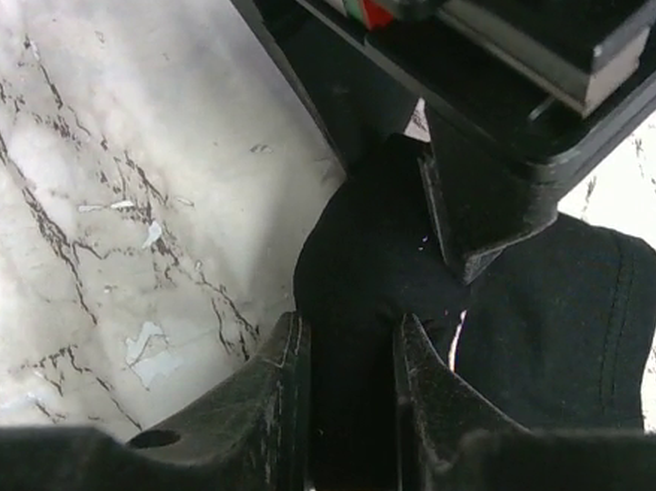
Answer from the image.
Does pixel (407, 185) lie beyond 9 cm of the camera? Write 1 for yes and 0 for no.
1
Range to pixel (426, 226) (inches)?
5.7 in
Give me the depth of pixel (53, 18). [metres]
0.142 m
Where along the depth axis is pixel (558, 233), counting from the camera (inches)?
6.8 in
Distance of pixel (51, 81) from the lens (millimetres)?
141 mm
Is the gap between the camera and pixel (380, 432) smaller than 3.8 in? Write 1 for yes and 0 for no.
0
